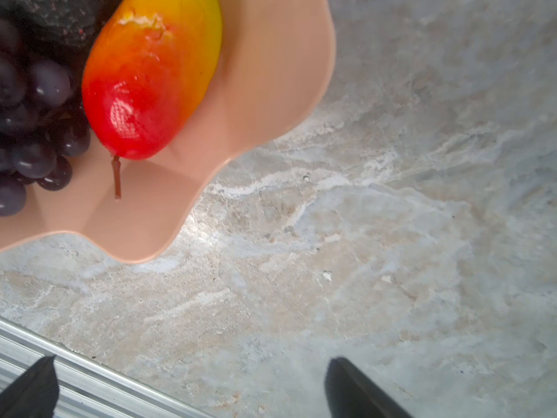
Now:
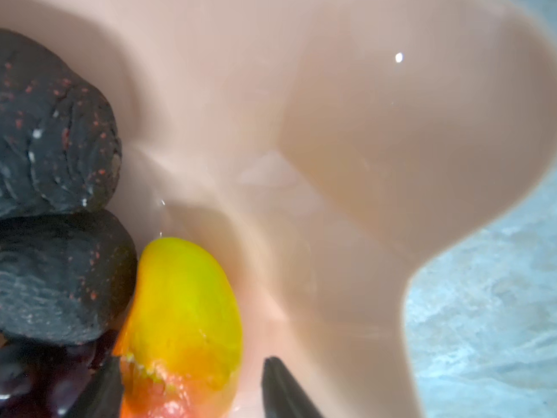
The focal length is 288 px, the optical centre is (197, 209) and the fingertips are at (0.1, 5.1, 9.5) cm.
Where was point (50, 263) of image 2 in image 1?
out of view
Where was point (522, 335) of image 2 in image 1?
[436, 140]
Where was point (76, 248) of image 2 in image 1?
out of view
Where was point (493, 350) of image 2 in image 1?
[412, 155]
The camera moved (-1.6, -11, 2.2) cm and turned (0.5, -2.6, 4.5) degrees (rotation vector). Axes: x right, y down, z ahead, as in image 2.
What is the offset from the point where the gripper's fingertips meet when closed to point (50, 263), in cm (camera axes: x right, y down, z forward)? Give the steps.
Match in image 1: out of view, so can't triangulate
Depth by eye: about 8.6 cm
Right of the camera = (x - centre x) * depth / focal length = (50 - 197) * 8.6 / 288 = -4.4 cm
Down from the camera = (y - centre y) * depth / focal length = (263 - 209) * 8.6 / 288 = 1.6 cm
From the fingertips = (right, down, depth) - fingertips = (-4.4, 1.6, 8.6) - (0.1, 5.1, 9.5) = (-4.5, -3.5, -0.9) cm
Between the fingers? no
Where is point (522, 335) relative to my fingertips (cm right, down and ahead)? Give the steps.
Match in image 1: (436, 140)
Lens distortion: small
Corrected for the turn = (436, 140) rotated by (-0.5, 2.6, -4.5) degrees = (452, 120)
Parallax in y = 120 - 335 = -215 px
Pixels from centre = 120 - 209 = -89 px
Depth = (focal length * move down - pixels from centre * move ahead) / parallax = (288 * (-11) - (-89) * 2.2) / (-215) = (-3168 - (-195.8)) / (-215) = -2972.2 / (-215) = 13.8 cm
Right of the camera: about 15.7 cm
Down from the camera: about 5.6 cm
From the fingertips = (right, down, depth) - fingertips = (15.7, 5.6, 13.8) - (0.1, 5.1, 9.5) = (15.6, 0.5, 4.3) cm
Between the fingers? no
